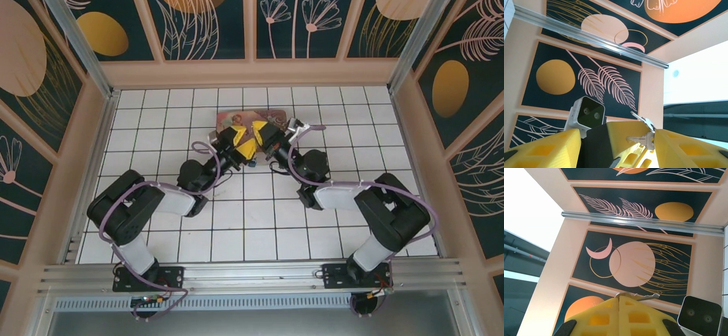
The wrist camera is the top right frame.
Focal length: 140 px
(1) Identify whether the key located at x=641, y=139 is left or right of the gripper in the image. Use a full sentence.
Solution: With the gripper as reference, the key located at x=641, y=139 sits to the right.
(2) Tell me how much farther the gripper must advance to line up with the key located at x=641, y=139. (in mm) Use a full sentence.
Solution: The remaining forward travel before the fingers are even with the key located at x=641, y=139 is 10 mm.
